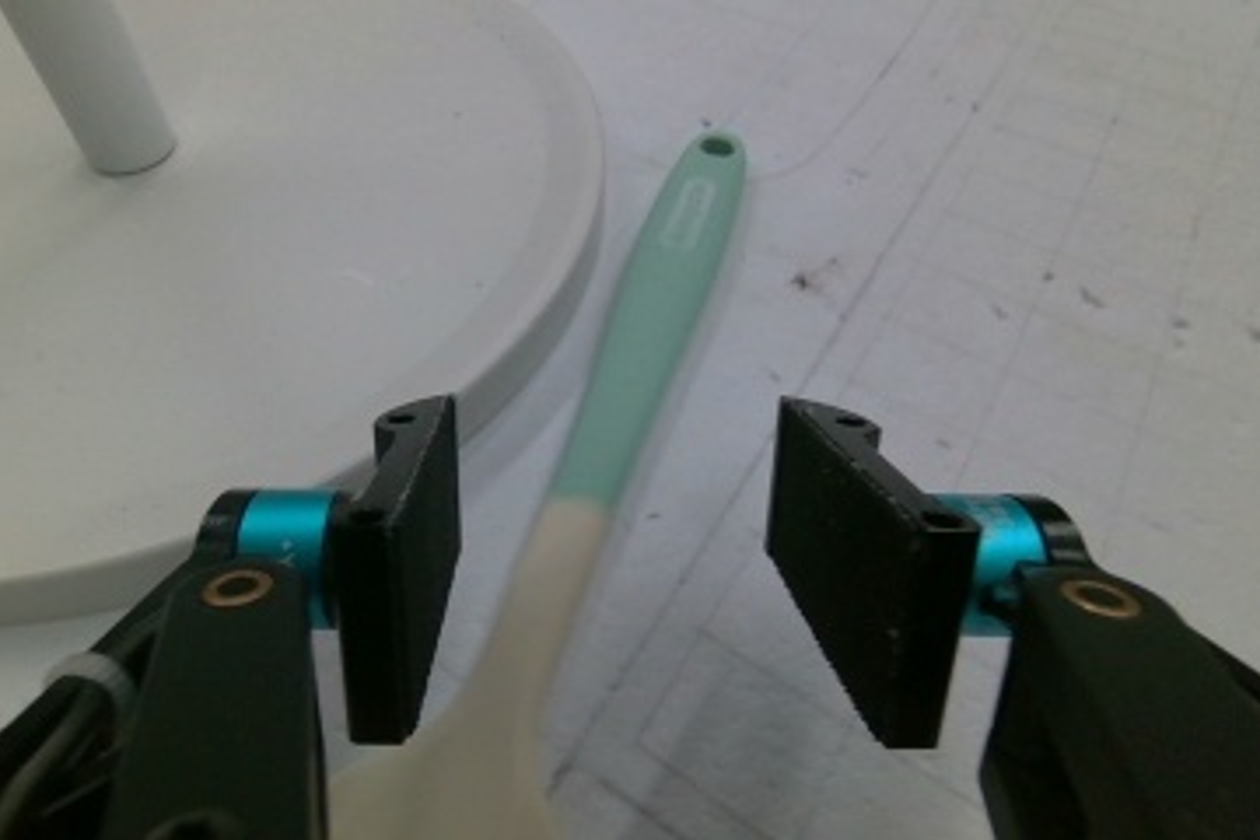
### To slide the pale green utensil handle located at column 673, row 264 toward the pale mint-green spatula located at column 453, row 785, which way should I push it, left or right, from the camera's view?
Left.

### If the picture were reflected across its vertical centre line, is the pale green utensil handle located at column 673, row 264 then to the right or left of the pale mint-green spatula located at column 453, row 785?
Left.

